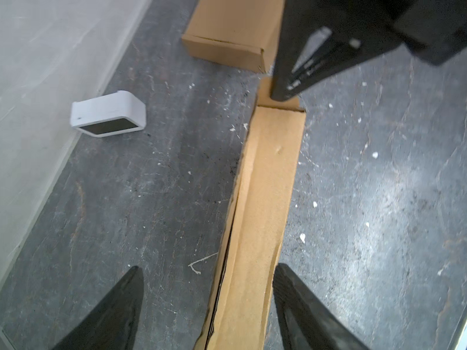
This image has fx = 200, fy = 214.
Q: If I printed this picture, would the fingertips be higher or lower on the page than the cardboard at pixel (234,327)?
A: The fingertips are higher in the picture.
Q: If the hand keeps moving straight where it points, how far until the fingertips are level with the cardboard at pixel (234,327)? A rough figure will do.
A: About 1 in along the axis.
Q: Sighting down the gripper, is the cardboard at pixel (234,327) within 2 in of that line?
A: no
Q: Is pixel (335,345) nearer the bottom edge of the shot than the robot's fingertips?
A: Yes.
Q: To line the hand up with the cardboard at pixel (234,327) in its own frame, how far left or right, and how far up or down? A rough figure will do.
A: Shift 1 in to the right and 4 in down.
